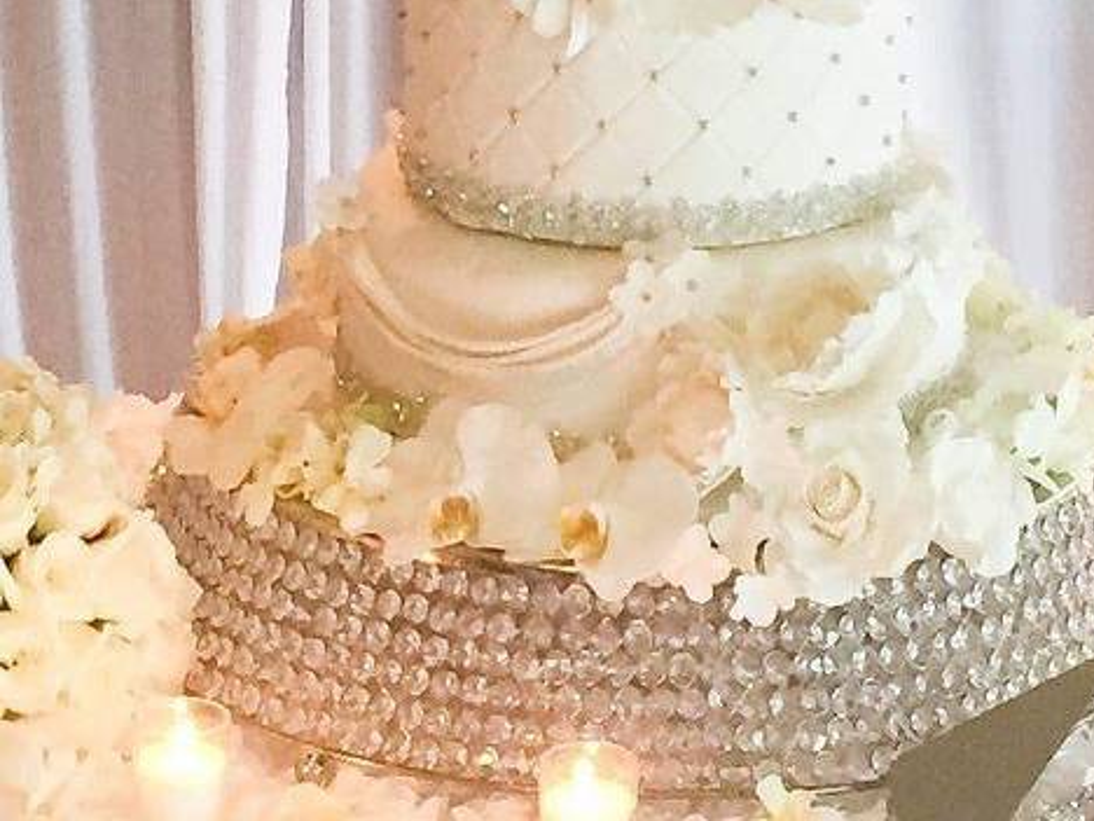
Q: What's the camera's distance to the silver pearl band seen at (672, 214)? Answer in a sentence.
A: The depth at the silver pearl band seen at (672, 214) is 1.5 meters.
Q: Looking at this photo, what's the depth of the white floral arrangement seen at (723, 436)? Answer in a sentence.
A: The estimated depth of the white floral arrangement seen at (723, 436) from the camera is 1.5 meters.
Q: Depth estimate for the crystal beaded cake stand, please. Answer in a sentence.
A: Seen from the camera, the crystal beaded cake stand lies at a depth of 1.5 meters.
Q: please estimate depth for the point at (438, 160)
Answer in a sentence.
A: The camera sees the point at (438, 160) at a depth of 1.6 meters.
Q: Distance between the crystal beaded cake stand seen at (658, 644) and the white floral arrangement seen at (723, 436) please
Answer in a sentence.
A: A string stretched from the crystal beaded cake stand seen at (658, 644) to the white floral arrangement seen at (723, 436) would measure 0.1 meters.
Q: Please estimate how far the point at (307, 405) lies from the silver pearl band seen at (672, 214). Answer in a sentence.
A: The vector from the point at (307, 405) to the silver pearl band seen at (672, 214) has a length of 0.2 meters.
Q: Based on this photo, what's the distance between the point at (786, 284) and the point at (438, 160)? Answer in a sentence.
A: The vector from the point at (786, 284) to the point at (438, 160) has a length of 0.2 meters.
Q: How far into the scene is the point at (307, 405), counting from the camera? Answer in a sentence.
A: The depth of the point at (307, 405) is 1.6 meters.
